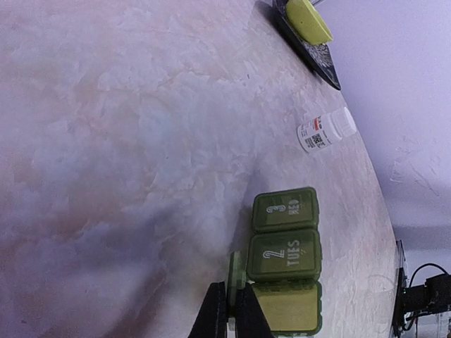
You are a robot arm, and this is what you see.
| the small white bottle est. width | 1.2 inches |
